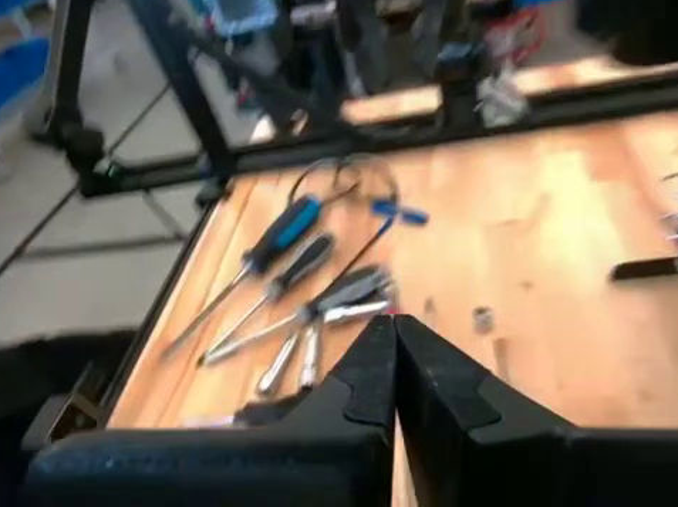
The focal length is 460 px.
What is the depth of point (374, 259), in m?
0.51
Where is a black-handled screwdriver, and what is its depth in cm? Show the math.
Location: (297, 217)
Opposite edges: (160, 356), (317, 199)
Size in pixels = √((317 − 160)² + (356 − 199)²) = 222 px
True size ≈ 25.0 cm
Depth = focal length × true size ÷ size in pixels = 460 × 25.0 ÷ 222 = 51.8 cm
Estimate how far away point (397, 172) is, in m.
0.62
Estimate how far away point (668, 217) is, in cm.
44.8
